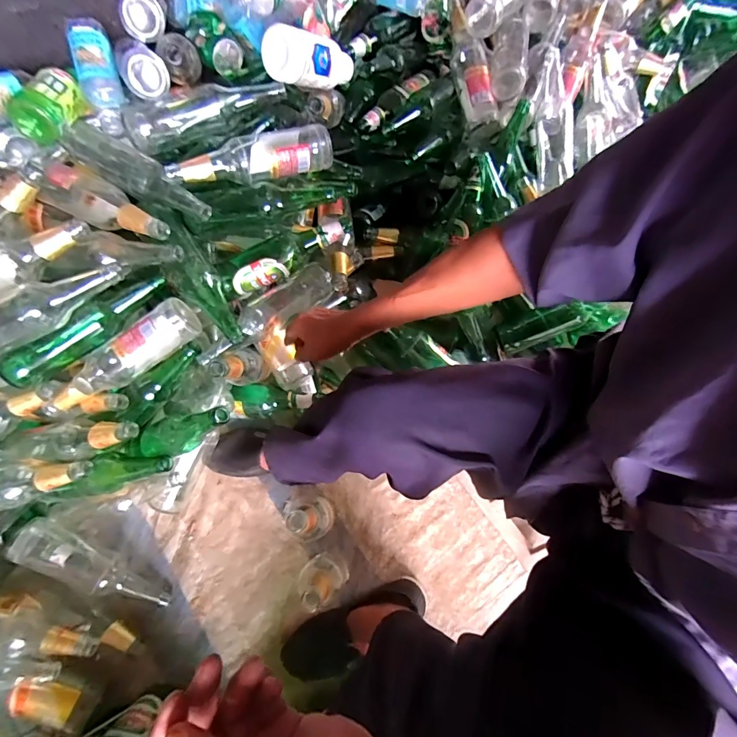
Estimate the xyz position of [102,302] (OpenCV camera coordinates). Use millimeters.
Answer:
(-401, -100, 590)

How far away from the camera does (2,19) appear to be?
59.6 cm

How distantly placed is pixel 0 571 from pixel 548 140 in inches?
52.64

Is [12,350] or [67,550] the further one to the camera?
[67,550]

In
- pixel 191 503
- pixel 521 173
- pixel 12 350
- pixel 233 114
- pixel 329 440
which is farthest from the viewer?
pixel 521 173

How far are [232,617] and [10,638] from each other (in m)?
0.325

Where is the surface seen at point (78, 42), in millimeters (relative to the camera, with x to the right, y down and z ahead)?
(-442, -497, 596)

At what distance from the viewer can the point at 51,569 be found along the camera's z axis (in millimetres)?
636

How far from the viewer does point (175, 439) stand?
60.5 centimetres

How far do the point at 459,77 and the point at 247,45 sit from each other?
0.416m

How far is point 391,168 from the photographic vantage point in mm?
822

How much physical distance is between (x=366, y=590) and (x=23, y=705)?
525 mm

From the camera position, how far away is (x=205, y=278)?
0.609 m

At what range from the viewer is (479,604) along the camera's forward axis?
27.82 inches

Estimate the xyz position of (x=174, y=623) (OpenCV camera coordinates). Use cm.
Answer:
(-34.2, 44.8, 68.8)

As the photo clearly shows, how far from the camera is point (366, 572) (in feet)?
2.371

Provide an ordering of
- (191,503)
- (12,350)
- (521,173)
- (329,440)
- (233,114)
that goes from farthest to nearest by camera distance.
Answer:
(521,173) → (191,503) → (233,114) → (12,350) → (329,440)

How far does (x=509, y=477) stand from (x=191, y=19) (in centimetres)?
88.3

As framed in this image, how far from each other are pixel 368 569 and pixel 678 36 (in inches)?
50.49

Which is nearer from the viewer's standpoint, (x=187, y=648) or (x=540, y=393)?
(x=540, y=393)

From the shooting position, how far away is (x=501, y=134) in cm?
82.4

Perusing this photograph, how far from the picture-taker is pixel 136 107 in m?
0.649

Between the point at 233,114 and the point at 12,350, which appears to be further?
the point at 233,114
